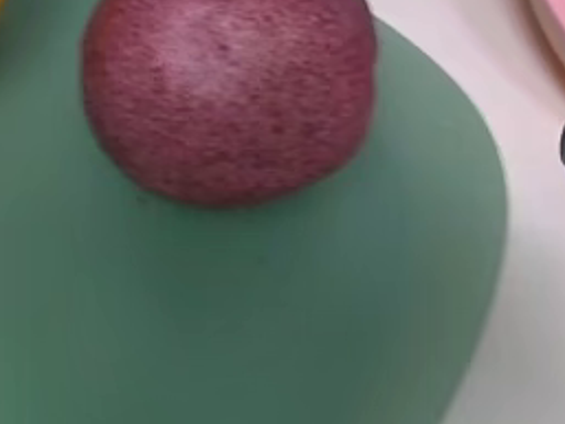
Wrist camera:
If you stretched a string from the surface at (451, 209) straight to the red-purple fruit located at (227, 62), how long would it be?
7.9 centimeters
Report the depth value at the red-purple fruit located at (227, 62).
16.4 centimeters
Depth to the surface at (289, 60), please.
16.8 centimeters
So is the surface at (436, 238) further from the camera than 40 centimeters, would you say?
no
